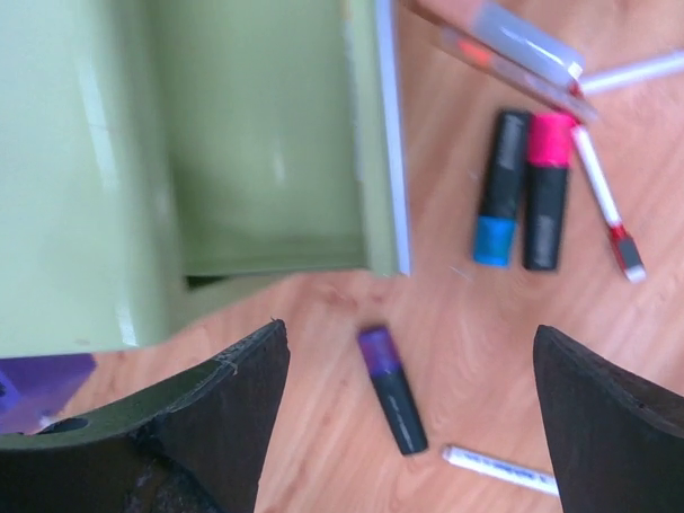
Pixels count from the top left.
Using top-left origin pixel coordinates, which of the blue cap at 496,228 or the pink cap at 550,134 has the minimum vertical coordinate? the pink cap
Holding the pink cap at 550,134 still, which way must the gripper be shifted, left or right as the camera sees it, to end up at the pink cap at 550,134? right
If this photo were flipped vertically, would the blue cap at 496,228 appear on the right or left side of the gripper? right
